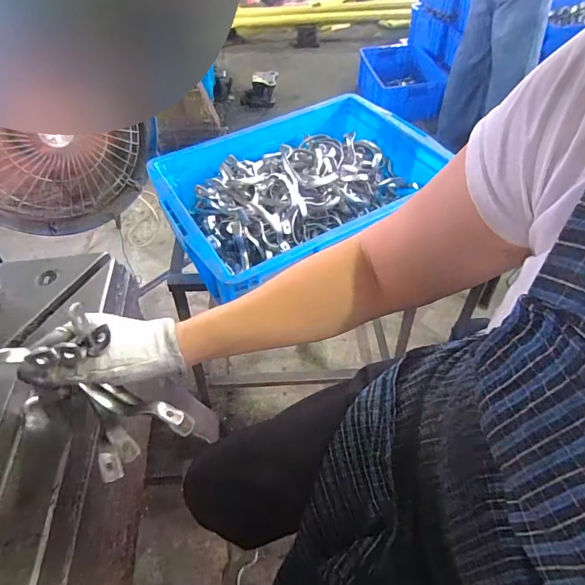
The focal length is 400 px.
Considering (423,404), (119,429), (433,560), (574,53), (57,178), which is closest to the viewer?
(574,53)

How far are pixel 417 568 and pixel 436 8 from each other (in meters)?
2.39

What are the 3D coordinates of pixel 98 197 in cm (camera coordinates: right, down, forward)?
(-45.9, -23.2, 92.0)

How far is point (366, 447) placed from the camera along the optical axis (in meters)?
0.46

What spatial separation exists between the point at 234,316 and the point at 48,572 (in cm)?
23.1

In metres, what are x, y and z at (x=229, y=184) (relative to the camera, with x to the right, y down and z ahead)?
(-0.108, -0.187, 0.660)

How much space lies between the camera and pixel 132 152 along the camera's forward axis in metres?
0.94

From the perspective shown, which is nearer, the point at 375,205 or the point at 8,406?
the point at 8,406

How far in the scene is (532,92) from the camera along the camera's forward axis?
22.0 centimetres

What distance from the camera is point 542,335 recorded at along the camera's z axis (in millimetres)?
218

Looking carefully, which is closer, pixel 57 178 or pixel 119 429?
pixel 119 429

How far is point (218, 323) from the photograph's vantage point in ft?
1.19

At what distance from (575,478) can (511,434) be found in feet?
0.11

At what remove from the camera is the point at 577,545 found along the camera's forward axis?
0.21 metres

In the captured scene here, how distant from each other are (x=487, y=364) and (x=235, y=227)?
472 millimetres

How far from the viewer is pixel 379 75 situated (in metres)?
2.03

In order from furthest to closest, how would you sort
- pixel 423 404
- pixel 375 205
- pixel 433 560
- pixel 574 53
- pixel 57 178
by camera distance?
pixel 57 178 > pixel 375 205 > pixel 423 404 > pixel 433 560 > pixel 574 53

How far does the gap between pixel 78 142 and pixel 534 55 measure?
1.52 meters

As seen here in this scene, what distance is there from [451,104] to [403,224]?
1.69 metres

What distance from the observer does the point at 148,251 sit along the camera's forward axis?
1498mm

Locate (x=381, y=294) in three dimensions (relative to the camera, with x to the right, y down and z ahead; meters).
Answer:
(0.080, -0.002, 0.374)

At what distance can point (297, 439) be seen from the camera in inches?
20.04

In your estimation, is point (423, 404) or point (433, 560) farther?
point (423, 404)
